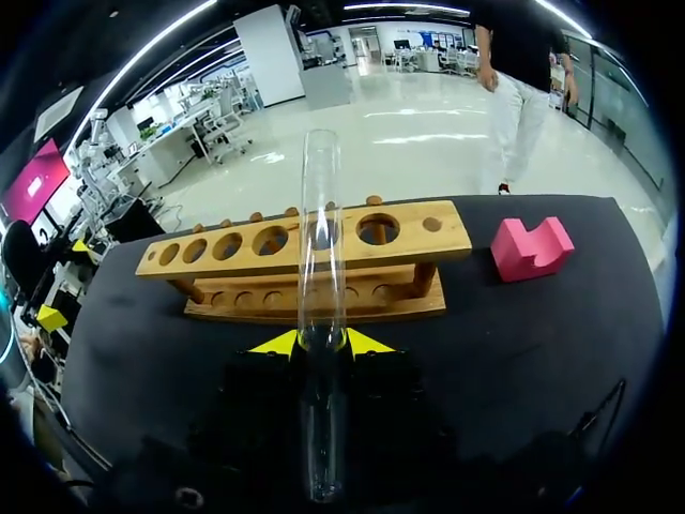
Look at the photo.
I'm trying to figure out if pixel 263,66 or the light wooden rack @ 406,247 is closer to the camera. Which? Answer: I'd say the light wooden rack @ 406,247.
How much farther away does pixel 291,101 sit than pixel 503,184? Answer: My estimate is 2.65 m.
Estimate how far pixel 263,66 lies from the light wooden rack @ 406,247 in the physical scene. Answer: approx 5.06 m
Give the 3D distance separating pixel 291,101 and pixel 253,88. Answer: It's about 1.01 m.
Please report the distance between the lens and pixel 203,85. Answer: Pixel 203,85 sits about 2.90 m away.
